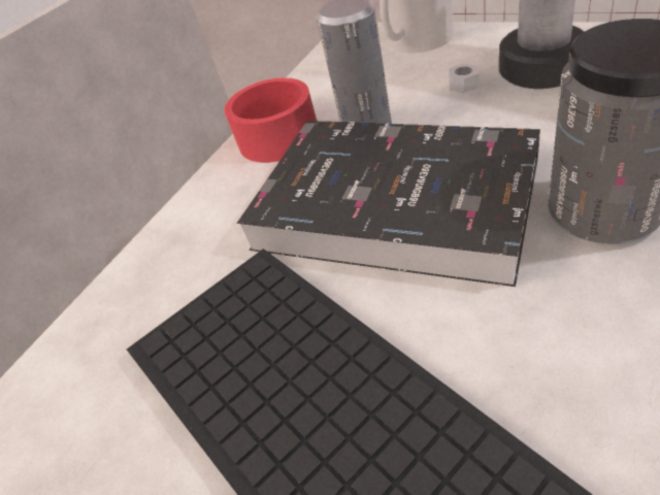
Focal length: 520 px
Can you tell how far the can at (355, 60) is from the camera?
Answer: Approximately 0.468 m.
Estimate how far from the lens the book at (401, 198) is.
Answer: Approximately 0.417 m.
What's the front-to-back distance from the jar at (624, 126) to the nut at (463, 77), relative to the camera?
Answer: Approximately 0.257 m.
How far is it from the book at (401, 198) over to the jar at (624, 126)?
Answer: Approximately 0.168 m.
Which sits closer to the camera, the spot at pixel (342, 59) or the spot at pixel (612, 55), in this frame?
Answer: The spot at pixel (612, 55).
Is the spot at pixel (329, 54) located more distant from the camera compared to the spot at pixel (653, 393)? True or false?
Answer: True.
